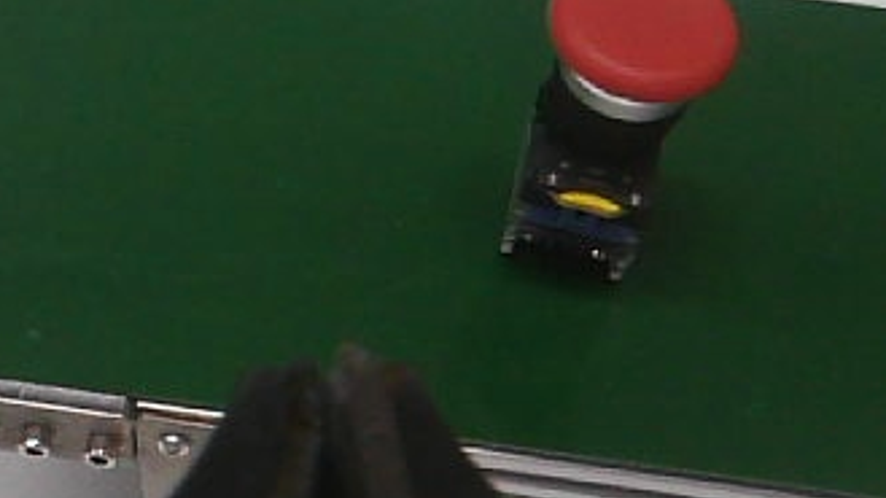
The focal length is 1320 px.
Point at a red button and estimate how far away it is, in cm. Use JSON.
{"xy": [639, 22], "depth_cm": 26.9}
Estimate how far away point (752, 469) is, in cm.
29.0
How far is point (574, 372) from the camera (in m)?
0.302
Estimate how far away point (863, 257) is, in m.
0.327
